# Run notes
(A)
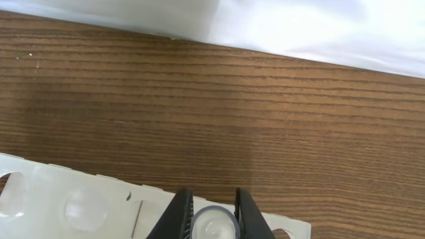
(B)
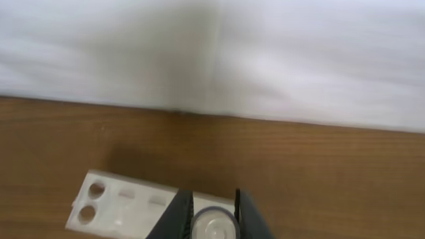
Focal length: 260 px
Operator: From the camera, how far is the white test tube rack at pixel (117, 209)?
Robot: 24 centimetres.
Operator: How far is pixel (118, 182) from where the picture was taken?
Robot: 26 centimetres.
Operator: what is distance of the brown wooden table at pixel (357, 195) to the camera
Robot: 37 centimetres.
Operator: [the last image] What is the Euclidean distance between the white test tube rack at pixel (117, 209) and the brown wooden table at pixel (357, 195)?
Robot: 33 centimetres.
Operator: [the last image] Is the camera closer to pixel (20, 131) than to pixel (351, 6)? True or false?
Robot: False.
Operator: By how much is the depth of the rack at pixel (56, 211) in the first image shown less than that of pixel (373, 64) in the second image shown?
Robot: 18 centimetres.
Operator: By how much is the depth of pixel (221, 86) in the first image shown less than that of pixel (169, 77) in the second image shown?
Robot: 9 centimetres.
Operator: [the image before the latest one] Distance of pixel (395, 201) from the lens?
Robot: 23 centimetres.
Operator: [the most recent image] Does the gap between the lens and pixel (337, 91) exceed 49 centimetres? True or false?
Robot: False.
